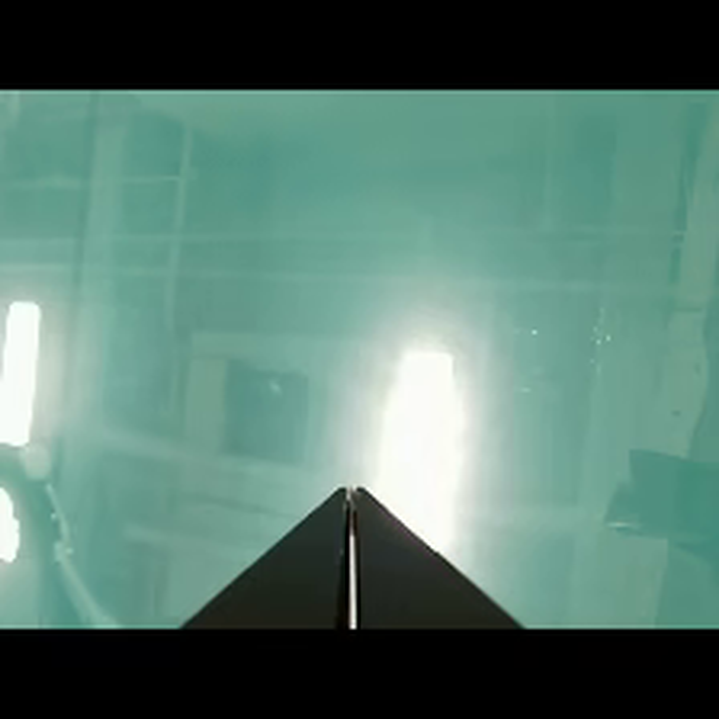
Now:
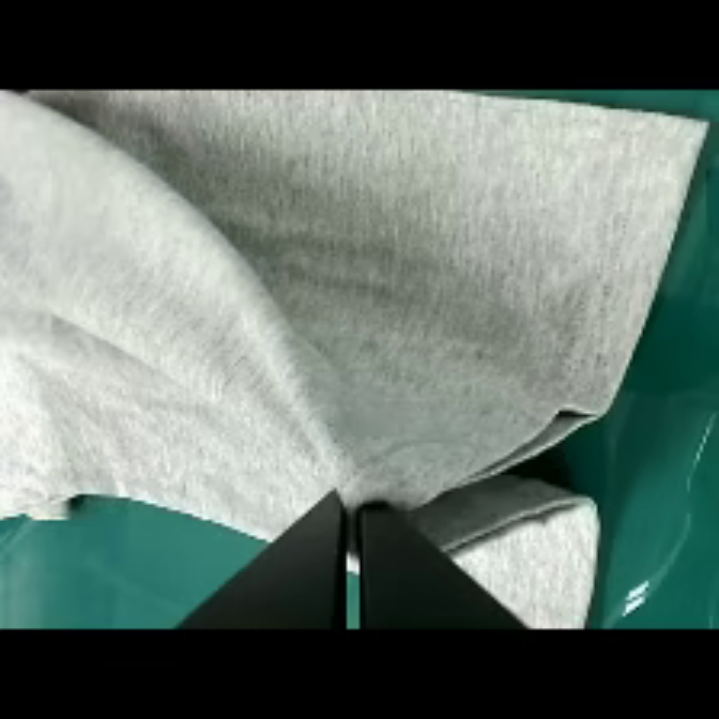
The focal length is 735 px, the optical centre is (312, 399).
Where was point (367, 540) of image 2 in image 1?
on the gripper
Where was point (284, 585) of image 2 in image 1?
on the gripper
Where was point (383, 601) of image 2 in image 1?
on the gripper
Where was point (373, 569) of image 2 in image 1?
on the gripper
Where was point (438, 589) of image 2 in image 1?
on the gripper
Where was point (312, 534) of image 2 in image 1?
on the gripper
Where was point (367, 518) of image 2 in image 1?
on the gripper
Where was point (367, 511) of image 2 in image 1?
on the gripper
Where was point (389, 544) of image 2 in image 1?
on the gripper
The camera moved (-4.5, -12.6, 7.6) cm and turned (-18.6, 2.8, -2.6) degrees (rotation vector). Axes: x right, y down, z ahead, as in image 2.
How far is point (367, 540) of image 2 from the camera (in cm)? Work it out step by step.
In image 1: it moves with the camera, so can't triangulate
Depth by eye ≈ 13.6 cm
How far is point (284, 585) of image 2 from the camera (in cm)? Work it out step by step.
In image 1: it moves with the camera, so can't triangulate
Depth by eye ≈ 11.6 cm
